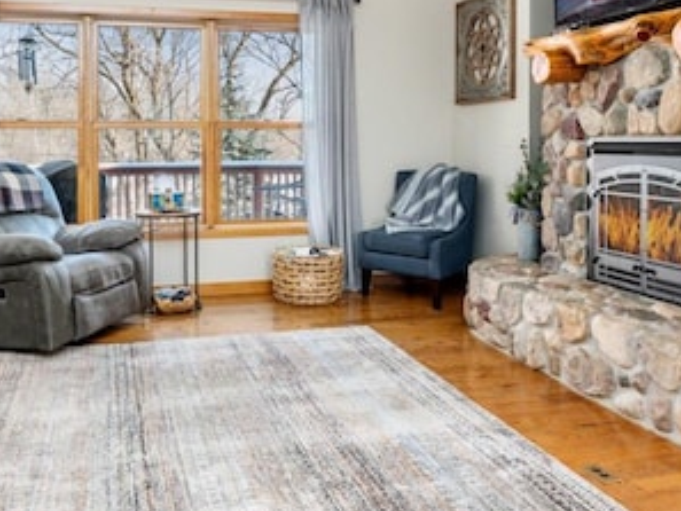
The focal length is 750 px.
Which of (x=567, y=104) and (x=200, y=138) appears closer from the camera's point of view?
(x=567, y=104)

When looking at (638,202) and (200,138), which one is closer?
(638,202)

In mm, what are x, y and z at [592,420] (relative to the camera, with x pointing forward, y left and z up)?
(3093, -987, -642)

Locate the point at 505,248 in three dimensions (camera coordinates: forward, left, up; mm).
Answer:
(4969, -1065, 58)

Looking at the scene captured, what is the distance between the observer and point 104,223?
445 centimetres

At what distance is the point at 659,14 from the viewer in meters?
3.15

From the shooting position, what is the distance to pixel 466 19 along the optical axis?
5.32 m

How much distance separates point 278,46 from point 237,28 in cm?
34

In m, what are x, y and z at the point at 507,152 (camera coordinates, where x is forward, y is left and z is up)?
(4.91, -1.08, 0.68)

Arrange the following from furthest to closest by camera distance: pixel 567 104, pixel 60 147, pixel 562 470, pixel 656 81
pixel 60 147 > pixel 567 104 > pixel 656 81 > pixel 562 470

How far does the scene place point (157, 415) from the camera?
2989 millimetres

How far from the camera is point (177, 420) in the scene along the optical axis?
295cm

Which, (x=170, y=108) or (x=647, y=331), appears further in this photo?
(x=170, y=108)

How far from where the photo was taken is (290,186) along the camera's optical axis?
5.58m

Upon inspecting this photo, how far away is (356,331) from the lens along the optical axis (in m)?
4.33

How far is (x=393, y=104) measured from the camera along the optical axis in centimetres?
550

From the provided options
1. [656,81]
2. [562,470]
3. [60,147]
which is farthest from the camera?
[60,147]

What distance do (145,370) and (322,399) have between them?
3.05ft

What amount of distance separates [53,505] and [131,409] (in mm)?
805

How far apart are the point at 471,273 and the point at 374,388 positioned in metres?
1.24

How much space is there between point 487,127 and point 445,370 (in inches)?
84.5

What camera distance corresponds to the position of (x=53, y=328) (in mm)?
3741

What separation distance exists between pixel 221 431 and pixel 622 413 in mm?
1599
